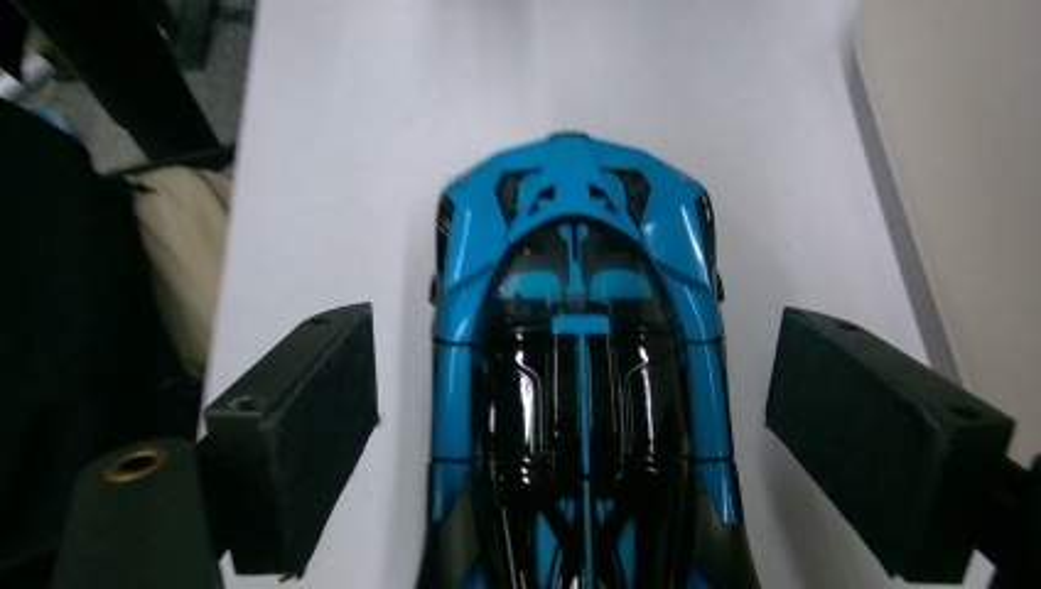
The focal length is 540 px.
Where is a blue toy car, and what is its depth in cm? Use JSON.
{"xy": [588, 496], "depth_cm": 9.8}
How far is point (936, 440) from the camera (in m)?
0.062
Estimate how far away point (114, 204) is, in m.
0.263
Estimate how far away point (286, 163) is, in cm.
16.8
